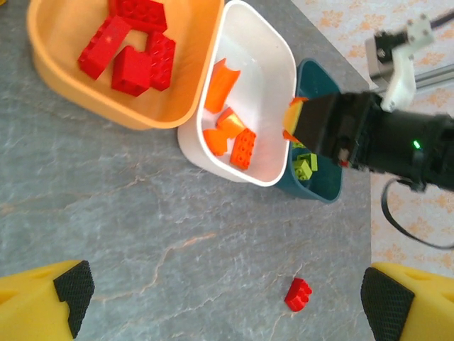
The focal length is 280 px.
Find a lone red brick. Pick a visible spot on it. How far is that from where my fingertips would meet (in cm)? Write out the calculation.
Where the fingertips would meet: at (227, 274), depth ≈ 9.4 cm
Lone red brick: at (299, 293), depth ≈ 47.1 cm
Forward = object depth − fingertip depth = 47.1 − 9.4 = 37.7 cm
Right of the fingertips ≈ 12.8 cm
Down from the fingertips ≈ 17.3 cm
Straight-line distance = √(forward² + right² + down²) = √(37.7² + 12.8² + 17.3²) = 43.4 cm
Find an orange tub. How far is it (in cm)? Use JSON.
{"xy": [64, 35], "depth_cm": 28.4}
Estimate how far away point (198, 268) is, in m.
0.365
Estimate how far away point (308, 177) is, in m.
0.508
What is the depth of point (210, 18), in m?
0.361
